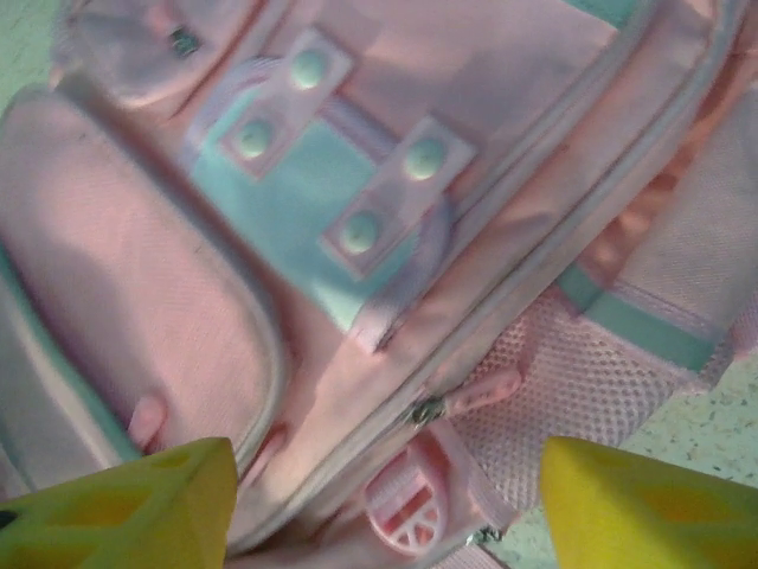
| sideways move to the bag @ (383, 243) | Left by 0.001 m |
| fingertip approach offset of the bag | 0.081 m |
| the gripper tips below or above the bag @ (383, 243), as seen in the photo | Below |
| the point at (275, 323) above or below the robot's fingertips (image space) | Above |
